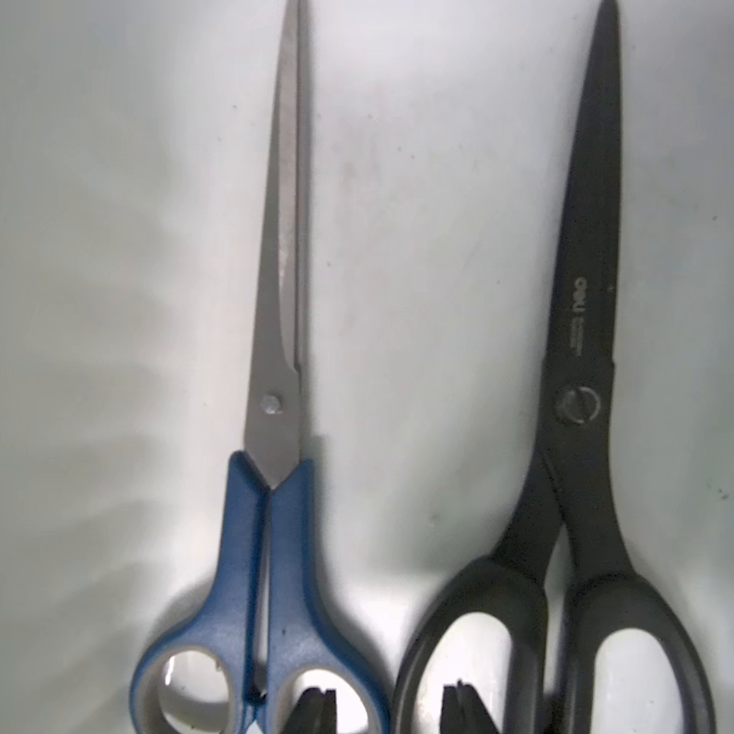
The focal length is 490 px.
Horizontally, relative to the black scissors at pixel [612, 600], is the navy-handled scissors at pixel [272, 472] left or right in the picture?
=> Left.
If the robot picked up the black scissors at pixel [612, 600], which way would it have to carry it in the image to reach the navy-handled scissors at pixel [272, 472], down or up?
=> Up.
